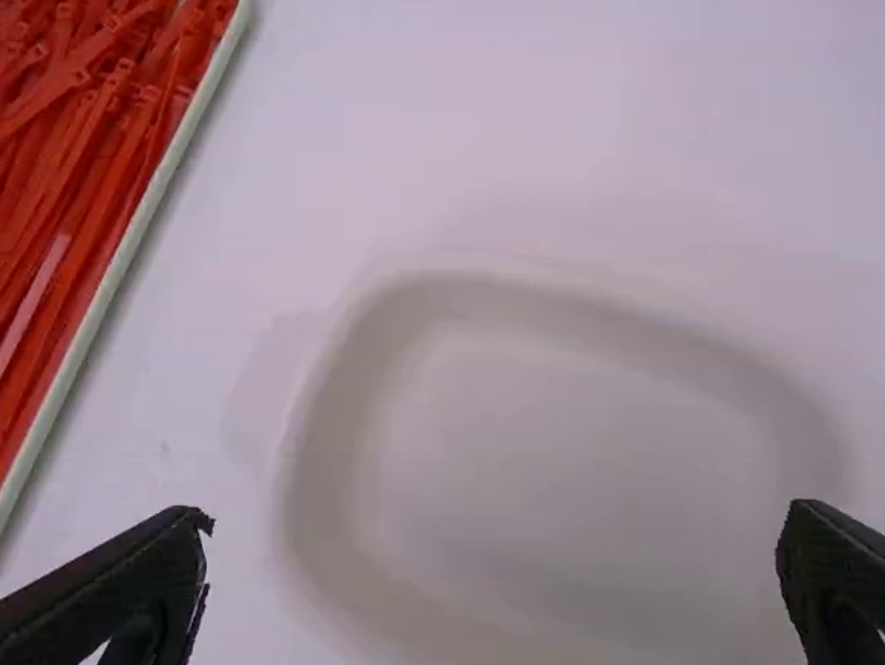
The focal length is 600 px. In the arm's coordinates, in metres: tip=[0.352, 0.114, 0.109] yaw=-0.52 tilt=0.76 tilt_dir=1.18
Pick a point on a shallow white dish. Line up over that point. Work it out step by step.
Shallow white dish: at (565, 449)
Spot straight below the gripper: (544, 516)
Offset right in the picture ≈ 0.008 m
Offset up in the picture ≈ 0.026 m
Picture right, in the arm's axes = (cos(yaw), sin(yaw)) = (cos(-0.52), sin(-0.52)) = (0.868, -0.497)
Picture up, in the arm's axes = (-sin(yaw), cos(yaw)) = (0.497, 0.868)
Move = offset right * picture right + offset up * picture up = 0.008 * (0.868, -0.497) + 0.026 * (0.497, 0.868) = (0.020, 0.019) m
Target = tip + move = (0.352, 0.114) + (0.020, 0.019) = (0.372, 0.133) m
Length of the move = sqrt(0.020^2 + 0.019^2) = 0.028 m
Lined up to begin with (within 0.02 m)? 0.028 >= 0.02, so no
